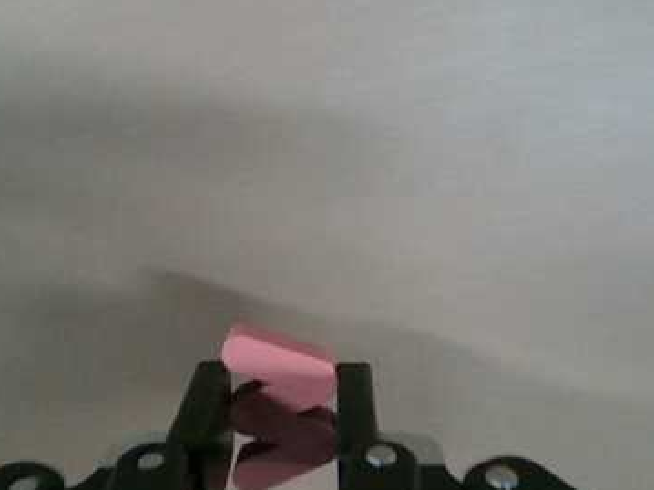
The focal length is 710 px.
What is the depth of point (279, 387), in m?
0.147
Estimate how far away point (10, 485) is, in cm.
10.7
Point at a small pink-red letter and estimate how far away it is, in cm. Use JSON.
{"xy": [277, 354], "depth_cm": 14.6}
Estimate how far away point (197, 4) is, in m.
0.204
